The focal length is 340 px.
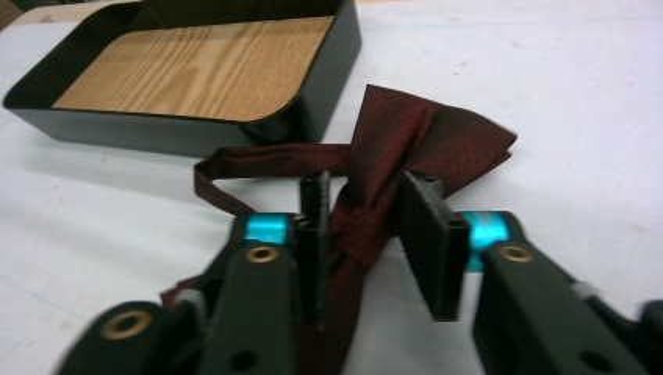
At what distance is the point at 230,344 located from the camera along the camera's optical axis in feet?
0.144

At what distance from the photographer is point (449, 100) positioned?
144 mm

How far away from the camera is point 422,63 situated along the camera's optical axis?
0.526 feet

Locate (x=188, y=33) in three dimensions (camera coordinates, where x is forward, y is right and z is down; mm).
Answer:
(221, -93, -100)

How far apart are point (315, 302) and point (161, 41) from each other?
0.226m

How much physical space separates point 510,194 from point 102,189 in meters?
0.189

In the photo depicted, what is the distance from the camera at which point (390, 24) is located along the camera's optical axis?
18.4 centimetres

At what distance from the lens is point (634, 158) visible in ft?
0.359

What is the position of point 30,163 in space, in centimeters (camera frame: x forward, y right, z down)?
(20.9, -18.6, -1.5)

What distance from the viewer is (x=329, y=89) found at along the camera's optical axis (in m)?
0.147

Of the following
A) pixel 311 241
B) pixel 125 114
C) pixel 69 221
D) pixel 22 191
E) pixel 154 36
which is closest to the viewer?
pixel 311 241

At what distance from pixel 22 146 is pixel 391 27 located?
24.7 cm

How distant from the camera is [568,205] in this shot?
4.22 inches

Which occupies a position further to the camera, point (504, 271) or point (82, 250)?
point (82, 250)

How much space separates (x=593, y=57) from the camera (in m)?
0.136

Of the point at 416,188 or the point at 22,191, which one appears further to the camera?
the point at 22,191

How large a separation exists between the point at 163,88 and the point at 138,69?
3.7 centimetres

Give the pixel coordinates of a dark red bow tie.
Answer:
(422, 133)

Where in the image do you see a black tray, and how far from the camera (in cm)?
[157,130], 15.1 cm
